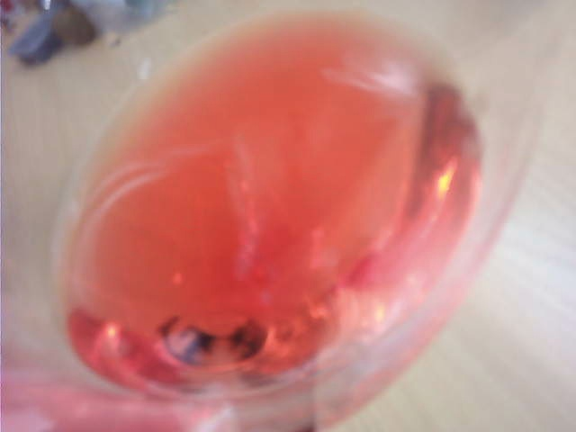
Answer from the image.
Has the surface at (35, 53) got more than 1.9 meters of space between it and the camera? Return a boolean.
false
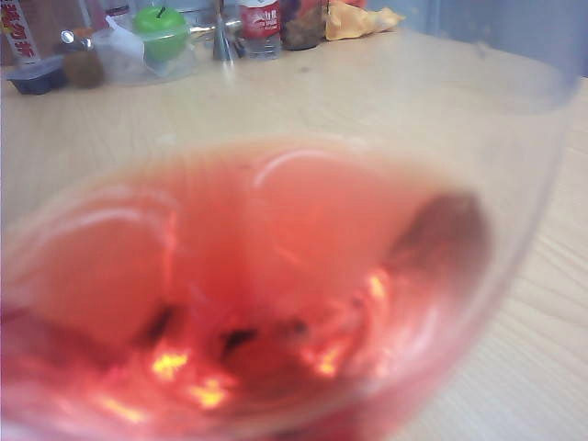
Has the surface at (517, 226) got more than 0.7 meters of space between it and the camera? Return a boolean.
false
